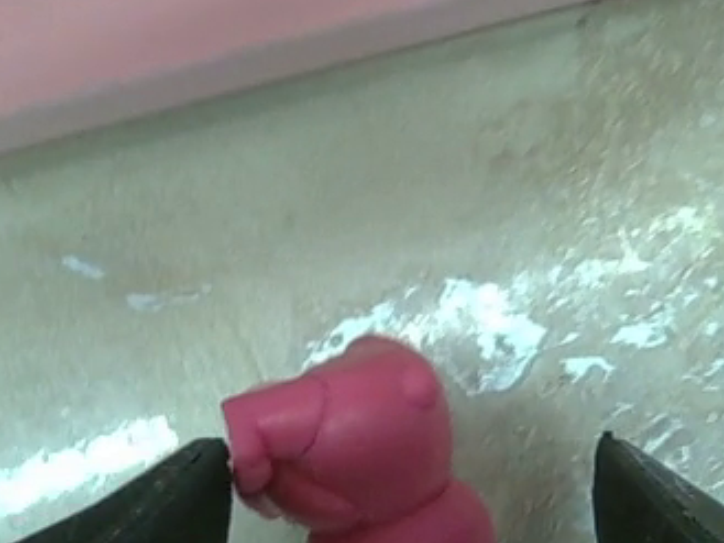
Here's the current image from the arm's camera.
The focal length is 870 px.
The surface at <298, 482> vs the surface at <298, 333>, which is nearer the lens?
It looks like the surface at <298, 482> is nearer.
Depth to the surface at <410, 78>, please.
The surface at <410, 78> sits about 18.2 centimetres away.
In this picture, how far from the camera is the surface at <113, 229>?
18.3 centimetres or so.
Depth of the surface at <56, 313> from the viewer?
Around 18.2 centimetres.
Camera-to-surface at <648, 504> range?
I'd say 10.9 centimetres.
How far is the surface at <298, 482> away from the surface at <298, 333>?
About 4.8 centimetres apart.
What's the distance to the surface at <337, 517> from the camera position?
Close to 13.4 centimetres.
